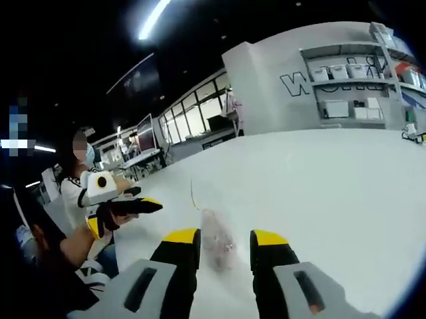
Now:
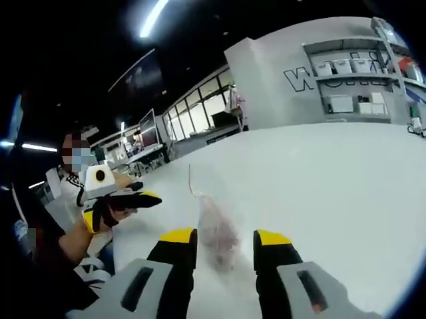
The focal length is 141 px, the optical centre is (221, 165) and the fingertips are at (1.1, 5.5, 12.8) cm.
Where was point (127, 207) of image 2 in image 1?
[128, 212]
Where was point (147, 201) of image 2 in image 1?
[148, 207]
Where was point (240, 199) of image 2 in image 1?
[236, 204]
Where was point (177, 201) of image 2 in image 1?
[176, 206]
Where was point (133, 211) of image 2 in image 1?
[134, 216]
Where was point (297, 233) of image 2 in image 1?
[294, 236]
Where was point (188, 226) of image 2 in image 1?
[191, 226]
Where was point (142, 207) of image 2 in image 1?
[144, 213]
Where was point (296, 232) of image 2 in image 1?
[292, 235]
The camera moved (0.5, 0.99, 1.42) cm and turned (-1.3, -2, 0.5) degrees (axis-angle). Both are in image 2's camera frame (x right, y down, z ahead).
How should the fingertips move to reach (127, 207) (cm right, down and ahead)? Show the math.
Match in image 1: (128, 212)
Lens distortion: too large to triangulate
Estimated depth: about 24.1 cm
Right of the camera: about -19.9 cm
Down from the camera: about 8.8 cm
From the fingertips = (right, down, depth) - fingertips = (-19.9, 8.8, 24.1) - (1.1, 5.5, 12.8) = (-21.0, 3.3, 11.3) cm
Between the fingers? no
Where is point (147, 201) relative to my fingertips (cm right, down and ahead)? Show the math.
Match in image 1: (148, 207)
Lens distortion: too large to triangulate
Estimated depth: about 24.2 cm
Right of the camera: about -14.5 cm
Down from the camera: about 7.1 cm
From the fingertips = (right, down, depth) - fingertips = (-14.5, 7.1, 24.2) - (1.1, 5.5, 12.8) = (-15.6, 1.6, 11.4) cm
Between the fingers? no
